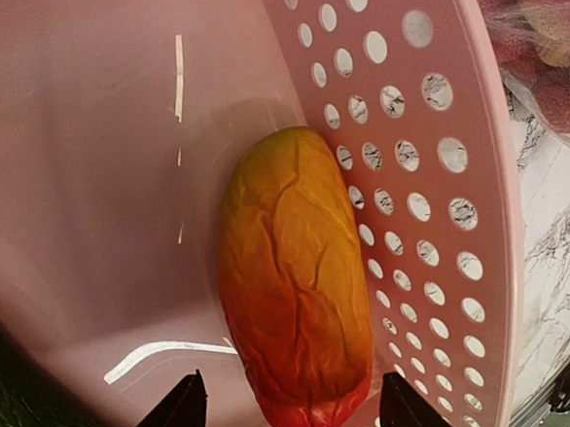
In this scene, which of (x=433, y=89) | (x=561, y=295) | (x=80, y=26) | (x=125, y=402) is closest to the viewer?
(x=433, y=89)

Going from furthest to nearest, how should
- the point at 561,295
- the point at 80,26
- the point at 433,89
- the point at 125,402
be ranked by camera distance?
the point at 561,295, the point at 125,402, the point at 80,26, the point at 433,89

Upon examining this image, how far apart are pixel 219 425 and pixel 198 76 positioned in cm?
15.3

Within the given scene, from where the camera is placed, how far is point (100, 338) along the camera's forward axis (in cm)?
10.9

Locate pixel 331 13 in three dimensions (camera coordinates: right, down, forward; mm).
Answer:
(13, -58, 82)

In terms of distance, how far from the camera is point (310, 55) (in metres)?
0.10

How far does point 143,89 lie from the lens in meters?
0.10

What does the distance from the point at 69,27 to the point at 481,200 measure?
5.61 inches

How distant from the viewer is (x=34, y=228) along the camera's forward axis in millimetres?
96

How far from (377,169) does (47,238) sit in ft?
0.39

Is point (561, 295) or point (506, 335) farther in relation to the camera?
point (561, 295)

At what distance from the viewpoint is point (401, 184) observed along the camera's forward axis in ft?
0.29

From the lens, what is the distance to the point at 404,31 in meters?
0.06

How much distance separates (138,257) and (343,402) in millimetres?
88

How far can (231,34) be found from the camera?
0.11m

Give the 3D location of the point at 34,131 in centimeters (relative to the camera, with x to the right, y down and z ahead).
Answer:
(-9.0, -3.0, 9.2)

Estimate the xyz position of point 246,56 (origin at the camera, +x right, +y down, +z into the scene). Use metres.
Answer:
(-0.015, -0.059, 0.114)

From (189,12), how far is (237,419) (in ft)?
0.58

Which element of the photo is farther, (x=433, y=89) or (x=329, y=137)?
(x=329, y=137)

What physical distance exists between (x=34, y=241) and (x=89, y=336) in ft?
0.14

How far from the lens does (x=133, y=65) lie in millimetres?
101

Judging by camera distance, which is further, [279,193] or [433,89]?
[279,193]

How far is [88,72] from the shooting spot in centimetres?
9.6
